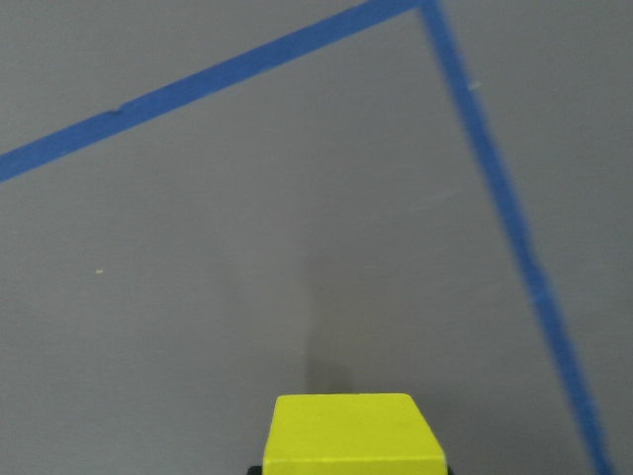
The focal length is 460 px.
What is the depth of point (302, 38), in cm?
18.0
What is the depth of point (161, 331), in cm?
18.1
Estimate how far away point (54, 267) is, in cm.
17.9
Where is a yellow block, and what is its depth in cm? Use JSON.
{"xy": [323, 434], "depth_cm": 13.6}
